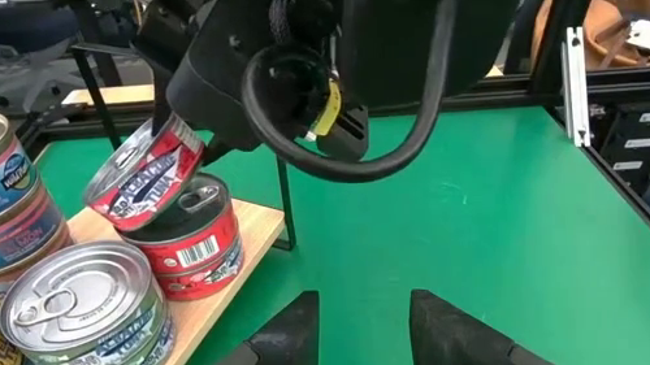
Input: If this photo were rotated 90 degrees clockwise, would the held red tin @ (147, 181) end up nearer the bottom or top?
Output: top
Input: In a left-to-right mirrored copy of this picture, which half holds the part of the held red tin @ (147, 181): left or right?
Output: right
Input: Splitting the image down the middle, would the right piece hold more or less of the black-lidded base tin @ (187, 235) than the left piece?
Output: less
